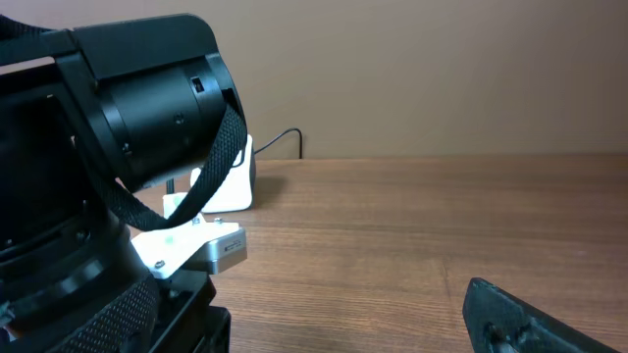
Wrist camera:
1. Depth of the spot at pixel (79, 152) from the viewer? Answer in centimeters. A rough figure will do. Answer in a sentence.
The camera is separated from the spot at pixel (79, 152) by 12 cm.
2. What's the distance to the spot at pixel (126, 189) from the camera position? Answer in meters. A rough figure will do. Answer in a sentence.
The distance between the lens and the spot at pixel (126, 189) is 0.13 m.
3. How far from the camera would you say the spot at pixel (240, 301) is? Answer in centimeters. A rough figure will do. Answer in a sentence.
The distance between the lens and the spot at pixel (240, 301) is 33 cm.
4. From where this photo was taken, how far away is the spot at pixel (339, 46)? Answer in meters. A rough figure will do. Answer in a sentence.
Measured from the camera, the spot at pixel (339, 46) is 0.53 m away.
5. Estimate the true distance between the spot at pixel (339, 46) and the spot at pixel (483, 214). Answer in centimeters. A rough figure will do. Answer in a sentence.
The estimated distance from the spot at pixel (483, 214) to the spot at pixel (339, 46) is 34 cm.
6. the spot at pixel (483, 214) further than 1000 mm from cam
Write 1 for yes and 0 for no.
0
